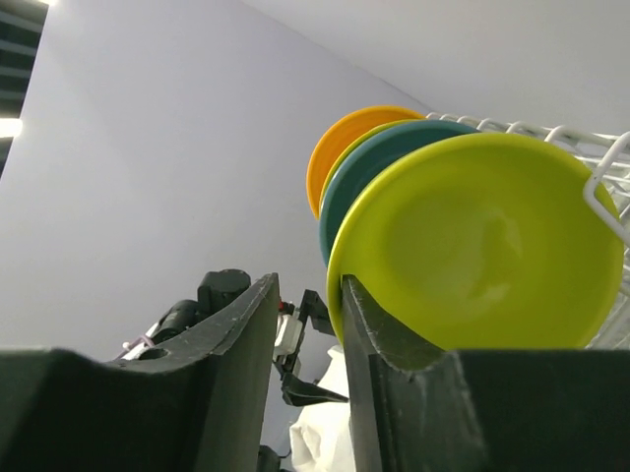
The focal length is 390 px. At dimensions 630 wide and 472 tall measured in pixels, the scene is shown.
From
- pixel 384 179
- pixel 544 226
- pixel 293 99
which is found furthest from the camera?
pixel 293 99

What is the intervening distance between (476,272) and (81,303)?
1000 mm

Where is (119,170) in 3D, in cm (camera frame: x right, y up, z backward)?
(-44.4, 13.9, -84.0)

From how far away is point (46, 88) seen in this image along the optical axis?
78.9 cm

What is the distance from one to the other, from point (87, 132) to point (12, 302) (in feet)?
1.52

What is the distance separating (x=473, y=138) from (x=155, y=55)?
32.32 inches

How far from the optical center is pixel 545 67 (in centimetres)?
36.8

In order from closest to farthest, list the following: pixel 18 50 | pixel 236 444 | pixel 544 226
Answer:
pixel 236 444
pixel 544 226
pixel 18 50

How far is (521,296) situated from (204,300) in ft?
1.43

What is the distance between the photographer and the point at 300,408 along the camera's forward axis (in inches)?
40.90

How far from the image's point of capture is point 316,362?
1.01m

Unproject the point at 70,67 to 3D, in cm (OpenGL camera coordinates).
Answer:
(-51.4, 34.0, -77.9)

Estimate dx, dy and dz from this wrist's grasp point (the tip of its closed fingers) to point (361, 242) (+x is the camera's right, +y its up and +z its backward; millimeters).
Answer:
(23, 15, -22)

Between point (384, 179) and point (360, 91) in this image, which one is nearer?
point (384, 179)

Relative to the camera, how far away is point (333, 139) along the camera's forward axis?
317 mm

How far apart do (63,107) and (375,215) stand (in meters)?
0.89

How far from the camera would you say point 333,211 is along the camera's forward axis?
204 mm

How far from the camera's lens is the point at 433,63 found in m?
0.53

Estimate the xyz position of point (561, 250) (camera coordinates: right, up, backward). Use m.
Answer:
(0.104, -0.007, -0.167)

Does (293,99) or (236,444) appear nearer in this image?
(236,444)

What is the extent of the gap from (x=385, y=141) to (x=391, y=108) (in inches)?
5.03

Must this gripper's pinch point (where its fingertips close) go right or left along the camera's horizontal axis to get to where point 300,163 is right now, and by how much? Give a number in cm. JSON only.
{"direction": "left", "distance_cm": 4.3}

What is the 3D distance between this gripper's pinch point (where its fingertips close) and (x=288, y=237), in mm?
756

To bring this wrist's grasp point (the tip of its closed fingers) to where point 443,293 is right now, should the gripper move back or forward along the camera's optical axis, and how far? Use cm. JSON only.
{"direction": "forward", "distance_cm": 4.0}

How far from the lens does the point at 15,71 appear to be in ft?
4.36

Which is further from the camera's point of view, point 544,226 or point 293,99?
point 293,99

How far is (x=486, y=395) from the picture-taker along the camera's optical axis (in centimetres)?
3.1
